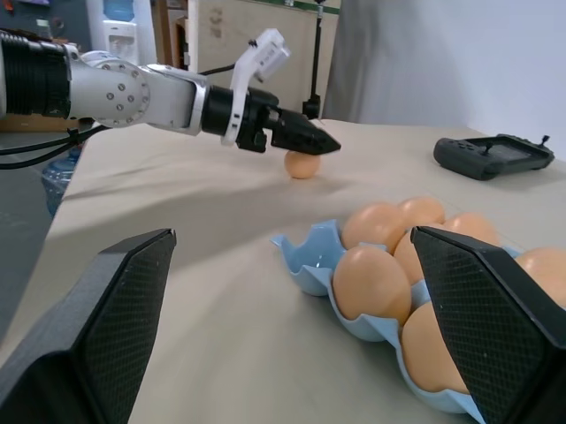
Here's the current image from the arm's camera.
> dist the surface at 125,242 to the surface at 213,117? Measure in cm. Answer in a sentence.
Going straight from the surface at 125,242 to the surface at 213,117 covers 27.5 centimetres.
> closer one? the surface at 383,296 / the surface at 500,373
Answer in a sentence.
For the surface at 383,296 versus the surface at 500,373, closer to the camera is the surface at 500,373.
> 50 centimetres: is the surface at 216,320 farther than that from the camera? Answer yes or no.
No
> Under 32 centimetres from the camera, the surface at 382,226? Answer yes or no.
Yes
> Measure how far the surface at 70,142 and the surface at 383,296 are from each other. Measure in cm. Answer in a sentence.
The distance from the surface at 70,142 to the surface at 383,296 is 32.6 centimetres.
